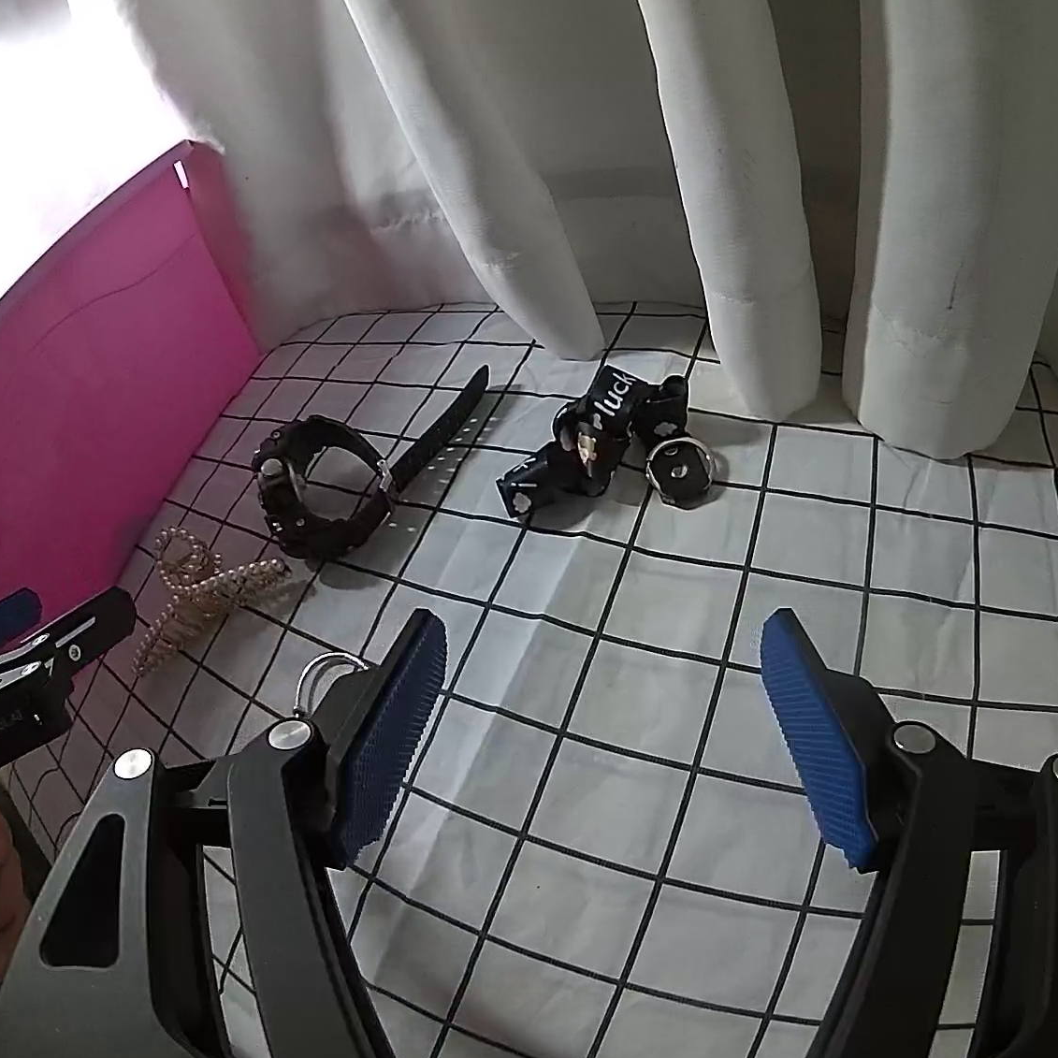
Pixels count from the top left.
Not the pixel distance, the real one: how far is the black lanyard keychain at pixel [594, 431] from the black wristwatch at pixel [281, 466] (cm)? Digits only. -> 14
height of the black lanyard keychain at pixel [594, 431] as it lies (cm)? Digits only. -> 3
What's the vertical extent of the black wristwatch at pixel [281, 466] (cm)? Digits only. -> 5
